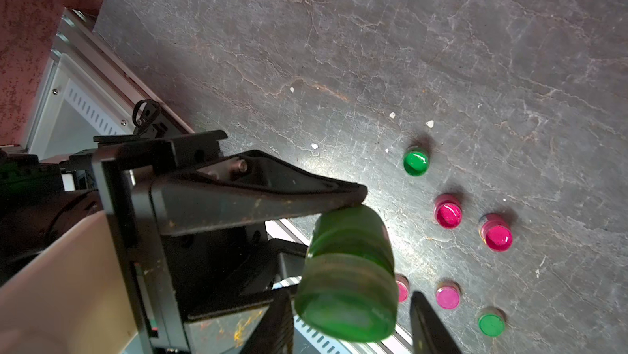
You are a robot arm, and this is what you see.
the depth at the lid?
0.082 m.
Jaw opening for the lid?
0.032 m.
